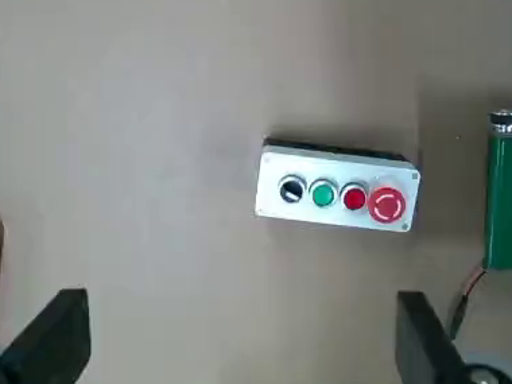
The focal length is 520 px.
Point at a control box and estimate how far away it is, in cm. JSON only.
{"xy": [321, 183], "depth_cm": 55.0}
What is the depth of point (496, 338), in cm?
67.1
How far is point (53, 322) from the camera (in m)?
0.120
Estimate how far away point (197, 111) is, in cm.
60.7
